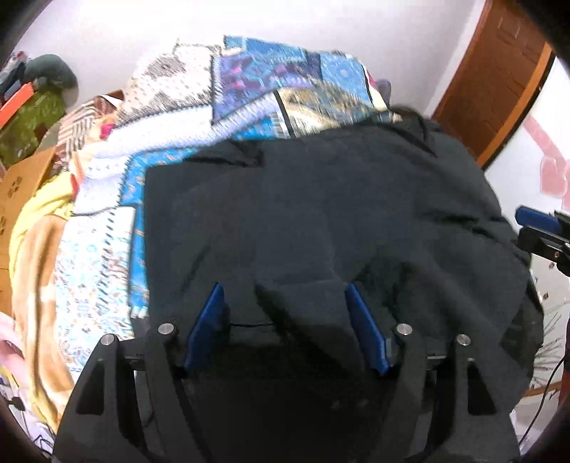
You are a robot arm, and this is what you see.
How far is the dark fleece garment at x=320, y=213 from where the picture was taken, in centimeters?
20 centimeters
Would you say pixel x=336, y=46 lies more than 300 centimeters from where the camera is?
no
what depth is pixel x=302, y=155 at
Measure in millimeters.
247 millimeters
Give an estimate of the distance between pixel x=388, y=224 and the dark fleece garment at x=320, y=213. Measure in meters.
0.07 meters
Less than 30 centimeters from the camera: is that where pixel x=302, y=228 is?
yes
